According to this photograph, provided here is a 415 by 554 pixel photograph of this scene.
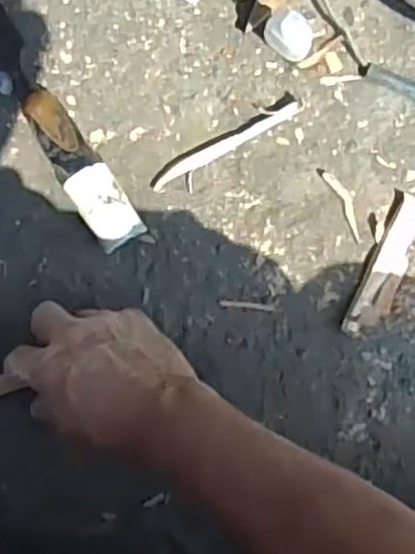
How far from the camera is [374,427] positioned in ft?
1.80

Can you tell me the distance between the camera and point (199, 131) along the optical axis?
53.8 centimetres

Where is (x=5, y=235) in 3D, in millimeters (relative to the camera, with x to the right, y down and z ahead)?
(-149, -31, 557)

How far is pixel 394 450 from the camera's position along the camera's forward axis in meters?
0.55

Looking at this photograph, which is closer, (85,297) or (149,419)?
(149,419)

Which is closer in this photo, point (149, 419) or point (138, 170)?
point (149, 419)

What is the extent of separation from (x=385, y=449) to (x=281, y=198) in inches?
7.56

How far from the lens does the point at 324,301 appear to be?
21.36 inches

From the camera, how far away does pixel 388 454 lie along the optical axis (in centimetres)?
54.8

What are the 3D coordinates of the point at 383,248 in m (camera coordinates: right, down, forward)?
(0.124, -0.020, 0.531)

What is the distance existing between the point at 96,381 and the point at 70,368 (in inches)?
0.75

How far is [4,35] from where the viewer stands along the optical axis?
535mm

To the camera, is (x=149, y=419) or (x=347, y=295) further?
(x=347, y=295)

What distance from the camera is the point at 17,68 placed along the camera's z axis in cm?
53.5

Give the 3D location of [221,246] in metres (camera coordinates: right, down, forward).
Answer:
(0.010, -0.022, 0.544)

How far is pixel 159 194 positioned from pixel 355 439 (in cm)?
22.4

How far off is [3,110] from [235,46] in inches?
7.00

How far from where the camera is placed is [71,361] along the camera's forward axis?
1.500 feet

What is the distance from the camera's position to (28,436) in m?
0.56

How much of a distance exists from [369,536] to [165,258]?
253mm

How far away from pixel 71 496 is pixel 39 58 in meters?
0.32
